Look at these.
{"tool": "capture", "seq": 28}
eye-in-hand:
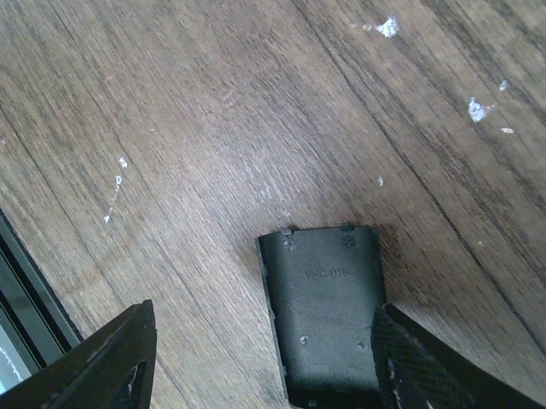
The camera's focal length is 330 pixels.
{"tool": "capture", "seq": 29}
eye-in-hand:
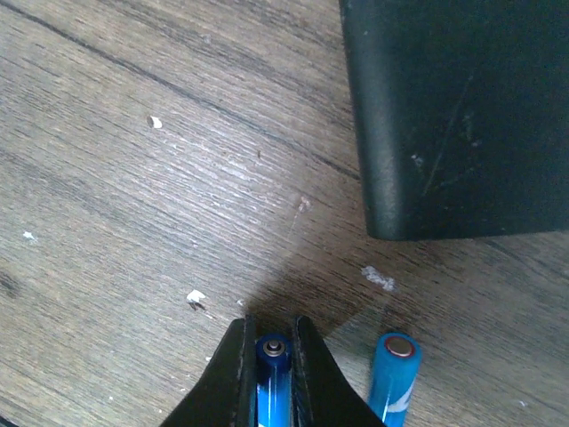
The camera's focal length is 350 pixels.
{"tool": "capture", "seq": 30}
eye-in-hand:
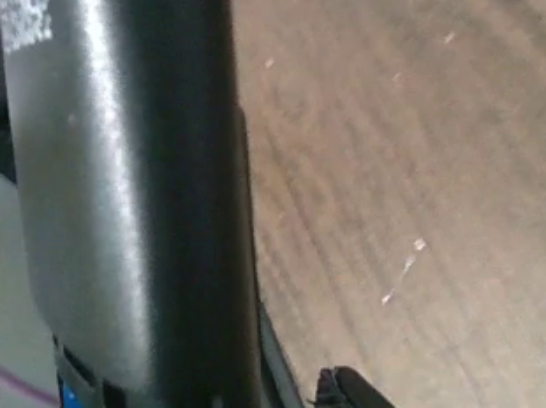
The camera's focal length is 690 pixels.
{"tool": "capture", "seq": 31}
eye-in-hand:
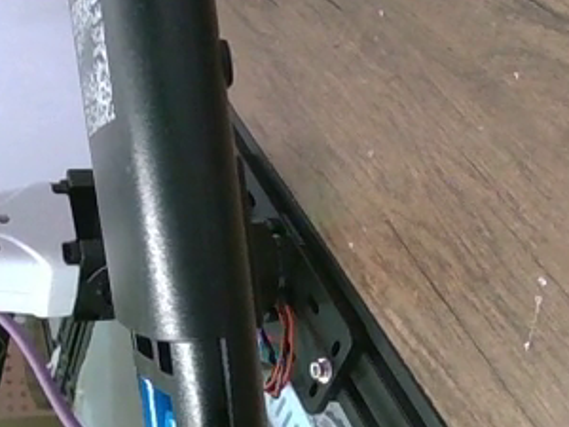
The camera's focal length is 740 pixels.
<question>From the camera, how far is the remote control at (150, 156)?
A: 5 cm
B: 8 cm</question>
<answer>B: 8 cm</answer>
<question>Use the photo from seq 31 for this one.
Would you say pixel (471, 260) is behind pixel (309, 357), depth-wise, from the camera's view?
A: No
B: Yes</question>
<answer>A: No</answer>
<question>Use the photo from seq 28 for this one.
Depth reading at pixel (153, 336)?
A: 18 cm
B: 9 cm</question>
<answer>B: 9 cm</answer>
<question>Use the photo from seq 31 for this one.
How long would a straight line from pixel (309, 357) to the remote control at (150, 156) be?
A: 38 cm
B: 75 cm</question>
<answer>A: 38 cm</answer>
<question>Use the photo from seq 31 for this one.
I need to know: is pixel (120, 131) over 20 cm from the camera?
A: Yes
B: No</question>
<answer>B: No</answer>
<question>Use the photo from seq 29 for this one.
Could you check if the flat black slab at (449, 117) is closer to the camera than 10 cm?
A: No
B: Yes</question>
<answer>B: Yes</answer>
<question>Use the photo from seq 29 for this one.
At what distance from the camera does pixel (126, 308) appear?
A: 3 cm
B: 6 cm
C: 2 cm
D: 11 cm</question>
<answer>D: 11 cm</answer>
